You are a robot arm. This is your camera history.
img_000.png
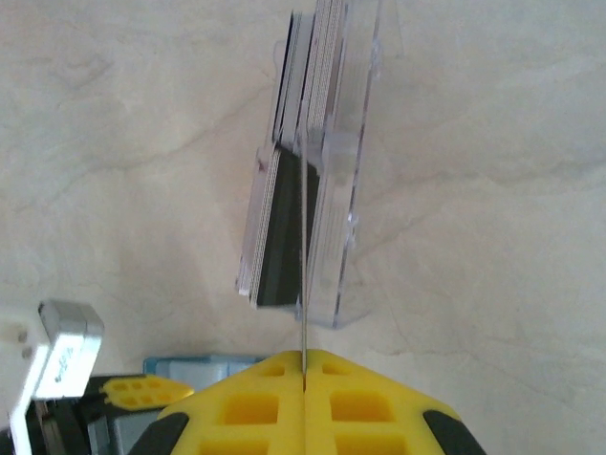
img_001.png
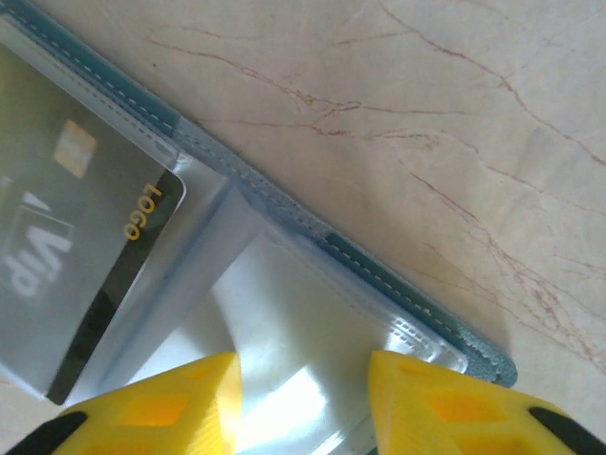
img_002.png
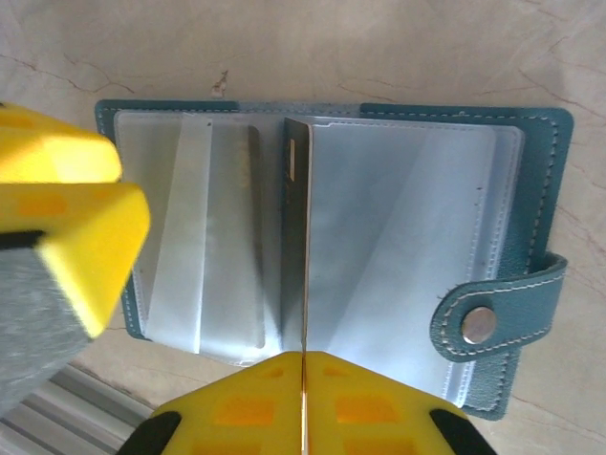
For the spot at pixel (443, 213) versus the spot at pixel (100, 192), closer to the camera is the spot at pixel (100, 192).
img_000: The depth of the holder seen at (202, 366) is 31.4 cm.
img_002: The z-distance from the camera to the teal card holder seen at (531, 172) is 11.0 cm.
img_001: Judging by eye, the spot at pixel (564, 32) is 6.9 cm from the camera.
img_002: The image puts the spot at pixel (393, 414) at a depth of 6.5 cm.
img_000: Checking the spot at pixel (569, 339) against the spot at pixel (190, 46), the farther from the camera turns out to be the spot at pixel (190, 46).
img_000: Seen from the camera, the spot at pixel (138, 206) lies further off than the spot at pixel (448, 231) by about 9.7 cm.
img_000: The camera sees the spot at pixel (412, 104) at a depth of 28.4 cm.
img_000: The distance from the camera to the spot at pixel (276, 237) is 21.0 cm.
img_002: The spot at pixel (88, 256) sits 8.5 cm from the camera.
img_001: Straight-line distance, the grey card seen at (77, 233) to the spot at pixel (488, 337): 10.4 cm.
